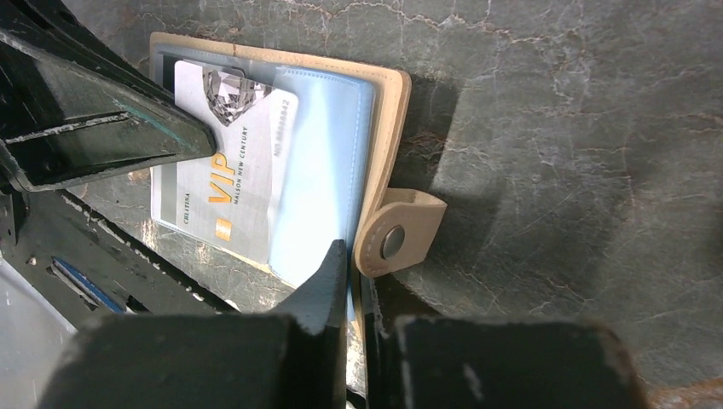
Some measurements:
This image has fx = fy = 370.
the card holder at (x=402, y=212) offset from gripper (L/R) (centimetres; positive means right)	1.5
